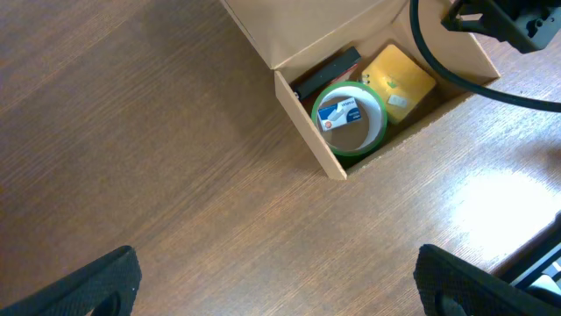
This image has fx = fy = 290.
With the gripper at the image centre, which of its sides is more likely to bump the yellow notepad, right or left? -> right
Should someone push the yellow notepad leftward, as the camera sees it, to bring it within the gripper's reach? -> yes
